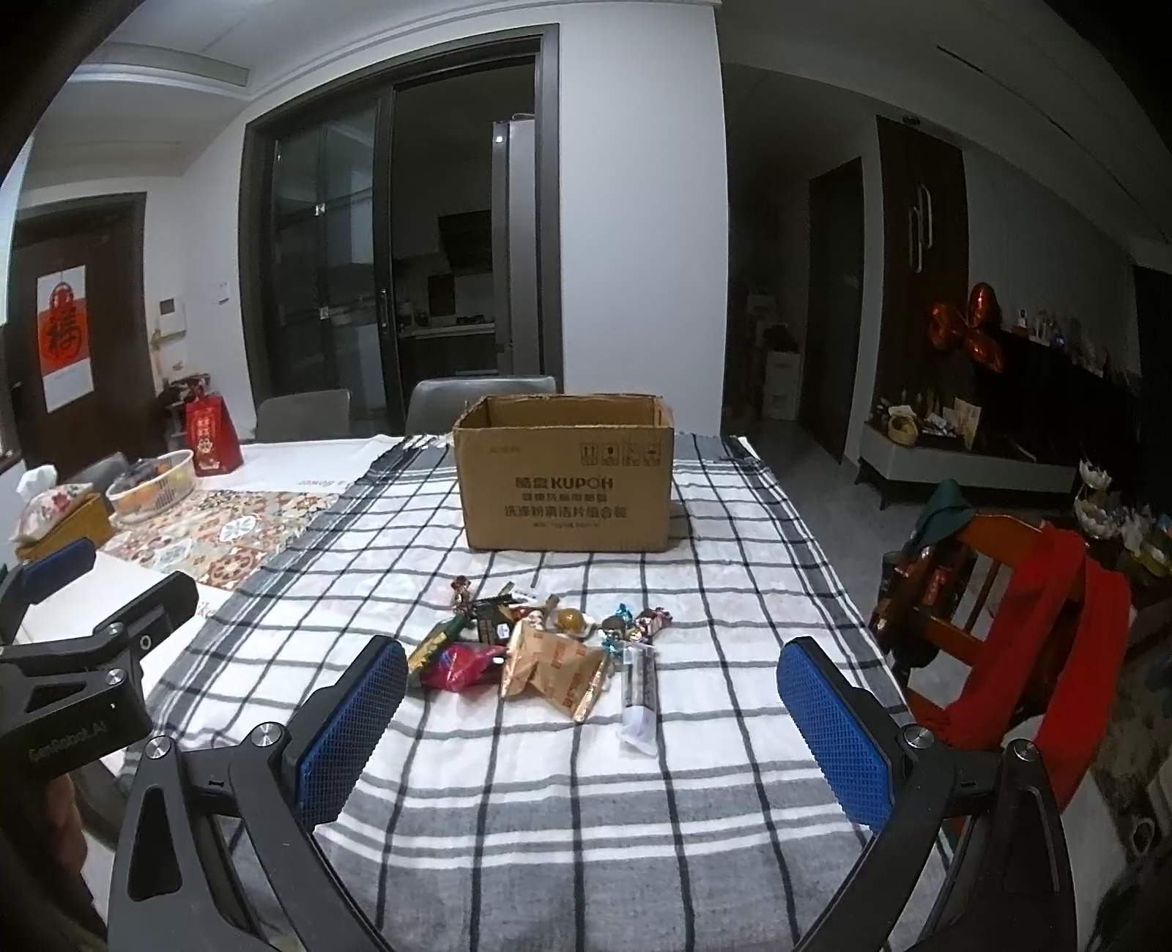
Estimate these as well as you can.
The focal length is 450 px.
- pos of the small gold-ended candy relative to cam, x right, y down, z forward, in centimetres
= (-1.9, 10.6, 39.7)
